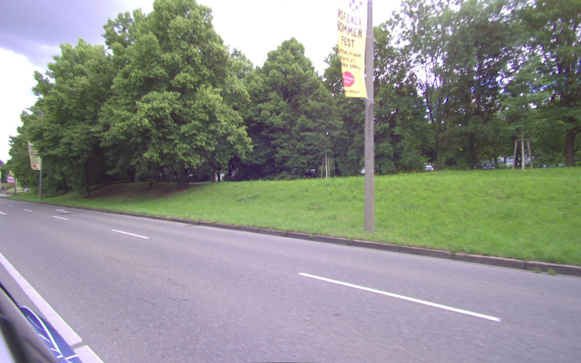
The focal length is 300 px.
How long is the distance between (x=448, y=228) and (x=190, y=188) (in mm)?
21213

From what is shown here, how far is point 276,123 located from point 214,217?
73.1ft

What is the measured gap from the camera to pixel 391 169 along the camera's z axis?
30.6 metres

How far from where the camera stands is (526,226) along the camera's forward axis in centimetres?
766

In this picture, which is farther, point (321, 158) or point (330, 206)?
point (321, 158)

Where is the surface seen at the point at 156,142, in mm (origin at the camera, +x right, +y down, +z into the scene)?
(-9213, -2618, 21456)

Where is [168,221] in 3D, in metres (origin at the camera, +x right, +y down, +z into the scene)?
(-5.72, 1.93, 14.70)

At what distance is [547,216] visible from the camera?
8.07 meters

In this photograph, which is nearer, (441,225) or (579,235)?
(579,235)

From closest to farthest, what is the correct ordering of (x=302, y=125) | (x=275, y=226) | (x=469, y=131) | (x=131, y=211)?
(x=275, y=226)
(x=131, y=211)
(x=469, y=131)
(x=302, y=125)

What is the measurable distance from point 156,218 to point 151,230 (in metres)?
4.74

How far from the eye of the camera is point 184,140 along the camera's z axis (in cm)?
2225

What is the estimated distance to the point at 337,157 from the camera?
41.1 metres

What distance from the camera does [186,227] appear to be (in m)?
12.4

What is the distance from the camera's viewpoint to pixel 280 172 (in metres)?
41.0

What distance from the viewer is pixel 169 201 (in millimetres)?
22339

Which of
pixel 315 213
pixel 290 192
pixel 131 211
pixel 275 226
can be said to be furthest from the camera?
pixel 131 211

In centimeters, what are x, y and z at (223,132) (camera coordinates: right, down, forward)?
(-475, -357, 2308)

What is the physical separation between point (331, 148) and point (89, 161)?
27011mm

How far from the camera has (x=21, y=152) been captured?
133 ft

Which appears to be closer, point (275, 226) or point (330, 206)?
point (275, 226)

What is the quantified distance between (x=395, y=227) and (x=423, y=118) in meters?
25.0

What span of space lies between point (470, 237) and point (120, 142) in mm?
25299
